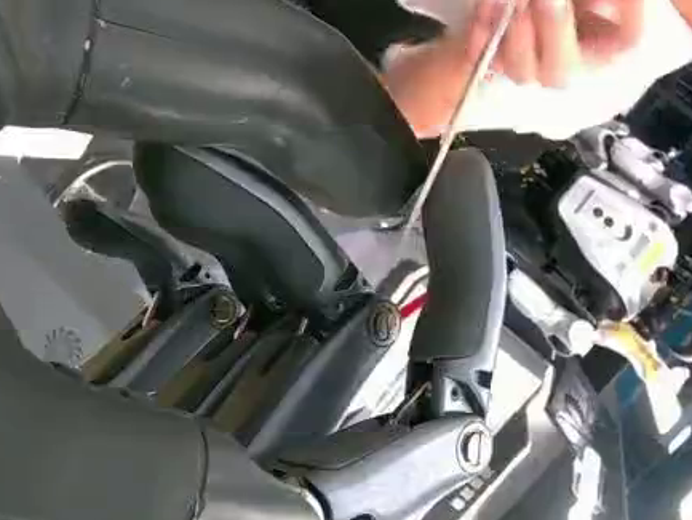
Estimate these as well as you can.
Guess how far the point at (79, 340) is from the lens. (in metres) Number only.
Answer: 1.46
If I'm looking through this camera, how far away is the point at (19, 141), in metres? Number only.
Answer: 0.57
What is the Euclidean distance between the point at (670, 335) and the point at (19, 141), in metres? Number only.
Answer: 1.95
Estimate depth: the point at (670, 335). (in metres) Number only.
Answer: 2.03
